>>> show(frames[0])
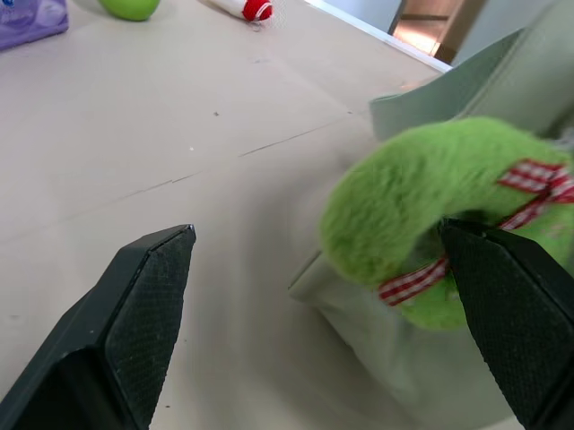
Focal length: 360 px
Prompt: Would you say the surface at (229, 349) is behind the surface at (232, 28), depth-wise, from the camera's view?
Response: No

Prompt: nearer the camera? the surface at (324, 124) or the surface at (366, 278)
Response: The surface at (366, 278)

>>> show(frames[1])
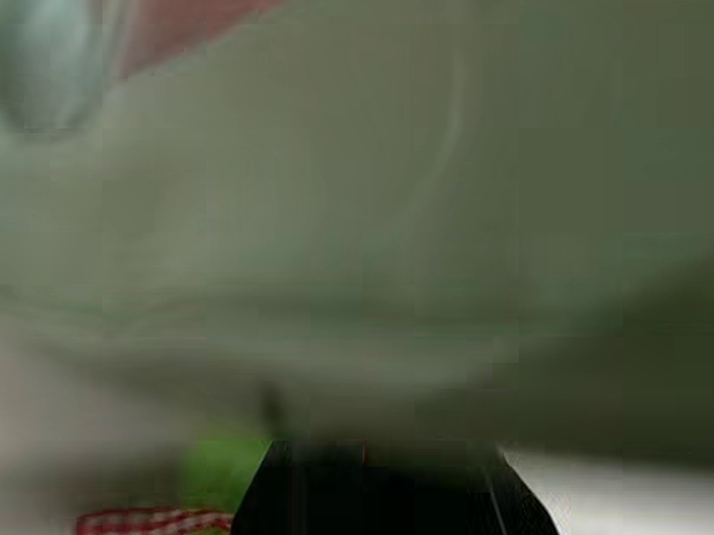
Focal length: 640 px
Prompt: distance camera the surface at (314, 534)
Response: Approximately 2 inches

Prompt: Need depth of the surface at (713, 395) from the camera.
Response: Approximately 4 inches

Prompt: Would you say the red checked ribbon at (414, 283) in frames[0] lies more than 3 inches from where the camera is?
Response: Yes

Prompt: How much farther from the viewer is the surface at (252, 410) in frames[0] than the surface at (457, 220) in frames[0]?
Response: Approximately 2 inches

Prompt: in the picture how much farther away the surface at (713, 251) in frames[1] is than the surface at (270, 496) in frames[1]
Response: Approximately 2 inches

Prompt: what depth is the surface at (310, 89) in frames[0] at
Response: Approximately 16 inches

